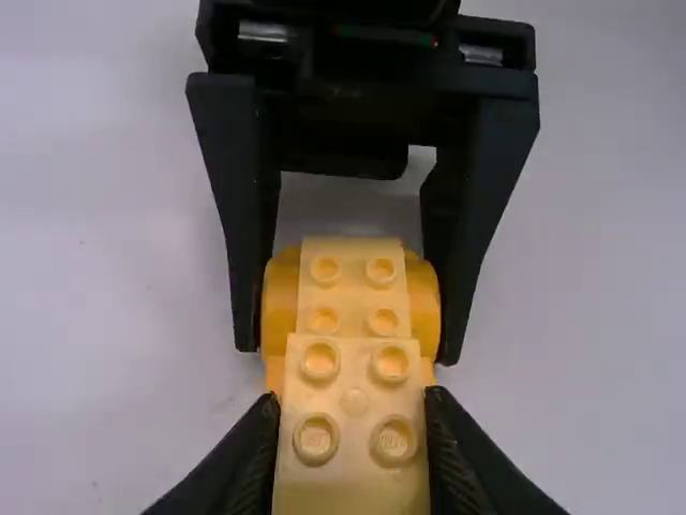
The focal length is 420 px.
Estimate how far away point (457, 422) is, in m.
0.075
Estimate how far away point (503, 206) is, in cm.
12.2
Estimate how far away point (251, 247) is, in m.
0.120
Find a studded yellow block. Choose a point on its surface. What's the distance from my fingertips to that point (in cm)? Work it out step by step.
Where the fingertips would meet: pixel (354, 413), depth: about 9.5 cm
Studded yellow block: pixel (351, 458), depth: about 8.4 cm
Forward = object depth - fingertip depth = 8.4 - 9.5 = -1.1 cm
Right of the fingertips: about -0.1 cm
Down from the fingertips: about 0.5 cm
Straight-line distance = sqrt(forward^2 + right^2 + down^2) = sqrt((-1.1)^2 + (-0.1)^2 + 0.5^2) = 1.2 cm
